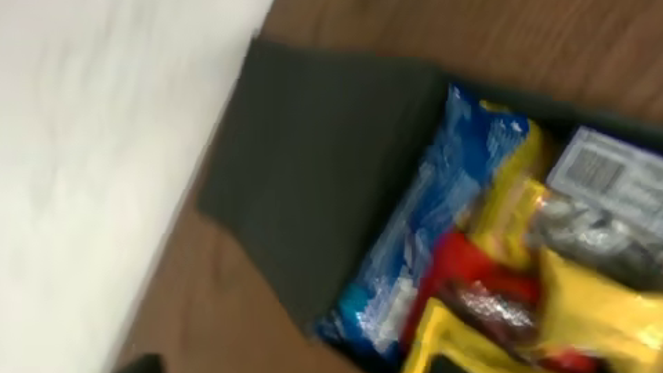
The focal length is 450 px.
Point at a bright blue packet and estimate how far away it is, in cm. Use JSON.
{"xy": [482, 134], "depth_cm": 27.1}
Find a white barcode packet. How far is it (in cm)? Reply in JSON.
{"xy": [656, 194], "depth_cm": 21.6}
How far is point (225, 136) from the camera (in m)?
0.482
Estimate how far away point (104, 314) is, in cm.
57.2
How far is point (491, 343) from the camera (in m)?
0.259
